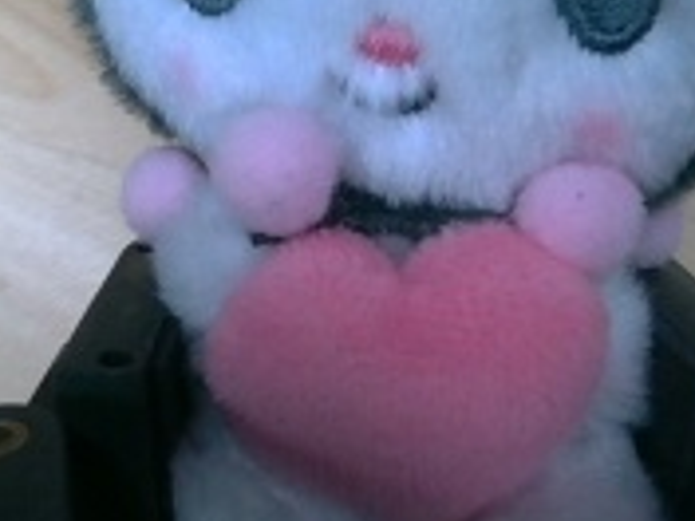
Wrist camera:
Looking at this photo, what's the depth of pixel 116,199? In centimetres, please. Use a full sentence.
The range from the camera to pixel 116,199 is 17cm.
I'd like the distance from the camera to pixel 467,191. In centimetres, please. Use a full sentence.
The picture puts pixel 467,191 at a depth of 7cm.
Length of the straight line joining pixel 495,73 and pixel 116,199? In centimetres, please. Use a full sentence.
A string stretched from pixel 495,73 to pixel 116,199 would measure 12cm.
